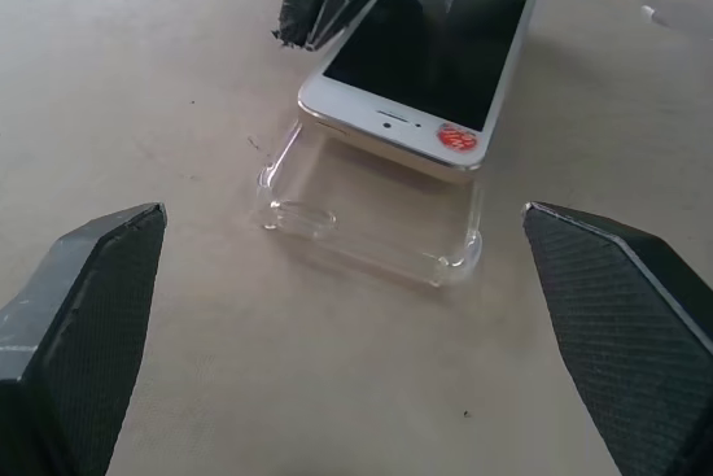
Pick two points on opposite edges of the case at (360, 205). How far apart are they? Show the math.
True size ≈ 6.8 cm
Opposite edges: (260, 172), (481, 246)
Size in pixels = sqrt((481 - 260)^2 + (246 - 172)^2) = 233 px
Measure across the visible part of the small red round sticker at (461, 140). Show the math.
True size ≈ 1.1 cm
Opposite edges: (439, 132), (476, 145)
Size in pixels = sqrt((476 - 439)^2 + (145 - 132)^2) = 39 px
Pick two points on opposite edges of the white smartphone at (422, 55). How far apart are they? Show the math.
True size ≈ 5.6 cm
Opposite edges: (346, 29), (507, 86)
Size in pixels = sqrt((507 - 346)^2 + (86 - 29)^2) = 171 px
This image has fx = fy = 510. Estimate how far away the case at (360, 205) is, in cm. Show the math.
Distance = focal length * true size / size in pixels = 510 * 6.8 / 233 = 14.9 cm
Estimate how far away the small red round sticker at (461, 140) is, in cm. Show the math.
Distance = focal length * true size / size in pixels = 510 * 1.1 / 39 = 14.4 cm
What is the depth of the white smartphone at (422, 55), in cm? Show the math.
Distance = focal length * true size / size in pixels = 510 * 5.6 / 171 = 16.7 cm
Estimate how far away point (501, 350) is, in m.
0.13
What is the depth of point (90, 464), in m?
0.07
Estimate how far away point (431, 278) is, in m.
0.14
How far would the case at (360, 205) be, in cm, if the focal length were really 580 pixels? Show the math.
Distance = focal length * true size / size in pixels = 580 * 6.8 / 233 = 16.9 cm
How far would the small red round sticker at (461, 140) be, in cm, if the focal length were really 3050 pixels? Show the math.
Distance = focal length * true size / size in pixels = 3050 * 1.1 / 39 = 86.0 cm
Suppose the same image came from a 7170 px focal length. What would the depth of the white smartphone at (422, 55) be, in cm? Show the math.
Distance = focal length * true size / size in pixels = 7170 * 5.6 / 171 = 234.8 cm
